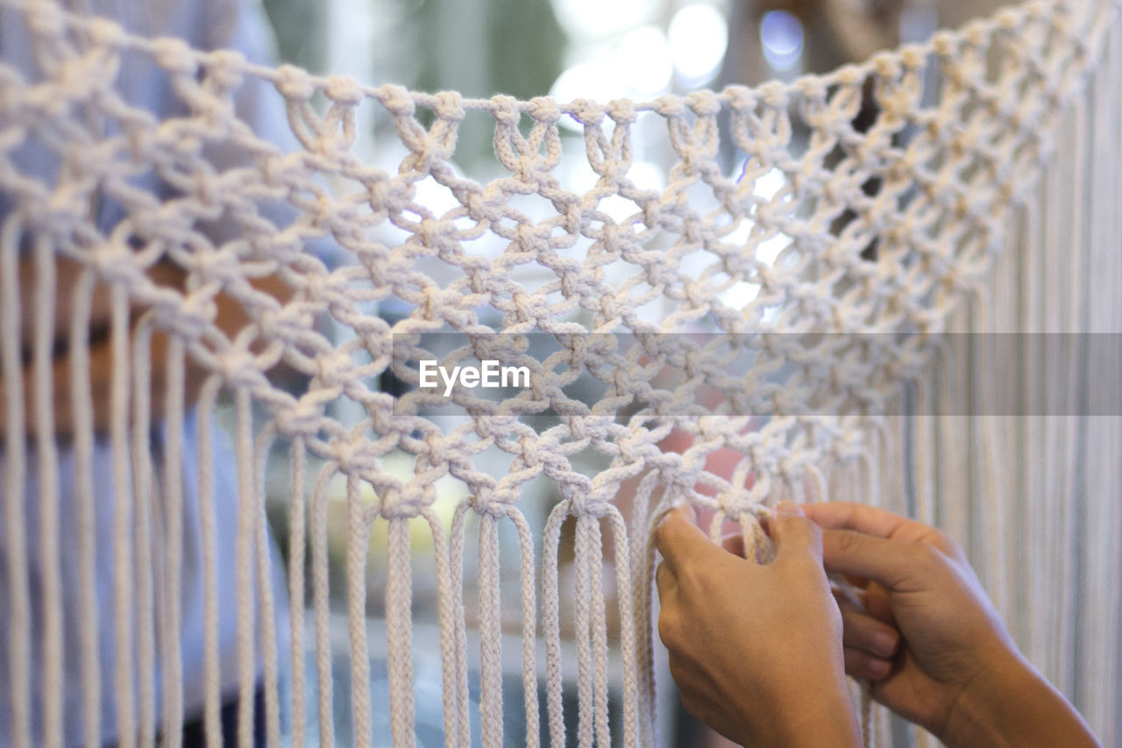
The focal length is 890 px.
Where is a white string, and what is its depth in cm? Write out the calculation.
Location: (244, 572)
Opposite edges: (241, 390), (244, 747)
Size in the image = √((244 − 241)² + (747 − 390)²) = 357 px
Real size ≈ 16.0 cm
Depth = focal length × real size ÷ size in the image = 890 × 16.0 ÷ 357 = 39.9 cm
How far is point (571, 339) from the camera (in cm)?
45.4
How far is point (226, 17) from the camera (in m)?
0.45
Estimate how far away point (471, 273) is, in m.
0.43
